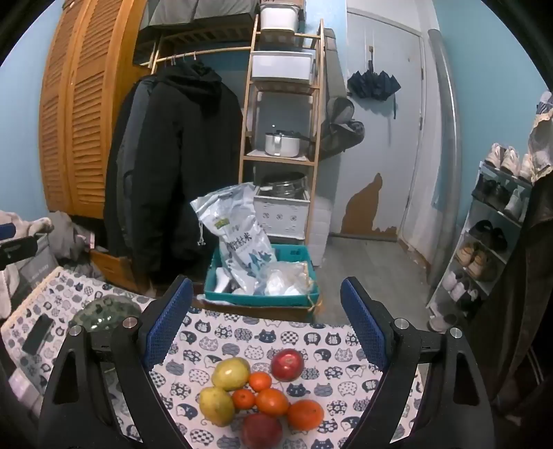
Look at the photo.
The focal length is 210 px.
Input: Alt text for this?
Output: A robot gripper reaches over a table with a floral cloth and a cluster of fruit, in a cluttered room with coats and shelves.
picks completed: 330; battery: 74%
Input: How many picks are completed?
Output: 330 picks
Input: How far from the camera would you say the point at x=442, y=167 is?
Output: It's roughly 117.0cm from the lens.
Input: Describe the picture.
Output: Black gripper fingers frame a group of fruit on a patterned tablecloth, with a teal crate, hanging jackets, a tall shelf, a door and a shoe rack behind.
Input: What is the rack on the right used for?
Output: It is used for storing shoes.
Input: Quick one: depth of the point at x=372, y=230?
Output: Estimated at 170.1cm.
